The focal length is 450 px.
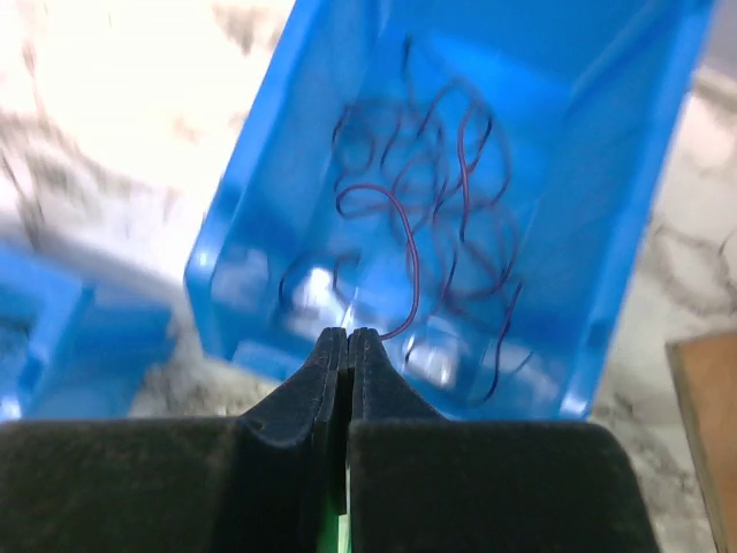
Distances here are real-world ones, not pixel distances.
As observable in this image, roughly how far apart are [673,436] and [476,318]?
137 millimetres

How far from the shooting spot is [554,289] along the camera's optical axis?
0.20m

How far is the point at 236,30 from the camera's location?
0.28 metres

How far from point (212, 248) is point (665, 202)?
26.7 cm

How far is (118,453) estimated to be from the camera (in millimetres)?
32

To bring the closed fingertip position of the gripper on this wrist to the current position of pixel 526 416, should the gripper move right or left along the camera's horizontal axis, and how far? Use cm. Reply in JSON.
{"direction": "right", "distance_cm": 6.8}

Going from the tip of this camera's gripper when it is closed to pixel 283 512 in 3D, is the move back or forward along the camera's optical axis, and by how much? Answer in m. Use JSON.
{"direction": "back", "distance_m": 0.097}

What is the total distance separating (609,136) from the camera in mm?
201

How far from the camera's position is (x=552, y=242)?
0.22 metres

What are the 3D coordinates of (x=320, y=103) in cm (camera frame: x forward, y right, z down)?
(21.1, -2.4, -8.2)

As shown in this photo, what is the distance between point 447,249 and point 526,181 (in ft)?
0.21

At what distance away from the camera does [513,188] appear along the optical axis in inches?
10.69

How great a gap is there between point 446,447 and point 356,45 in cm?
24.3

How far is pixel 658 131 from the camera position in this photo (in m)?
0.17

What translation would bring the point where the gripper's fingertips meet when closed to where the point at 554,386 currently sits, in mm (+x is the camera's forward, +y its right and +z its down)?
(20, 75, 21)

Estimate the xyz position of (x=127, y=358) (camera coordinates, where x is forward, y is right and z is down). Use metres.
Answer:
(0.222, -0.121, 0.039)

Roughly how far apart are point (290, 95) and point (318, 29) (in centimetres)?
3.0

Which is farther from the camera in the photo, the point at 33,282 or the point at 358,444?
the point at 33,282

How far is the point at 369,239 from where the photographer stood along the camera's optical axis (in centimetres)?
26.9

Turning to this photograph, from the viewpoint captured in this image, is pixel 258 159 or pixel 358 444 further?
pixel 258 159

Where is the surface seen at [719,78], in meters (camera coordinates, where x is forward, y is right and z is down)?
(0.284, 0.221, -0.127)

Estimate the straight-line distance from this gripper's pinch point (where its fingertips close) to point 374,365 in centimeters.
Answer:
4.4

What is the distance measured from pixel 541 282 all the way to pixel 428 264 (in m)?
0.07

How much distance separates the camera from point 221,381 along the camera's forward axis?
0.27 metres

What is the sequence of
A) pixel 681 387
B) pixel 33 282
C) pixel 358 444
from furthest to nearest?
1. pixel 681 387
2. pixel 33 282
3. pixel 358 444

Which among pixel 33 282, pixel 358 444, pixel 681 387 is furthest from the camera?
pixel 681 387

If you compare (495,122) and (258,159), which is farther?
(495,122)
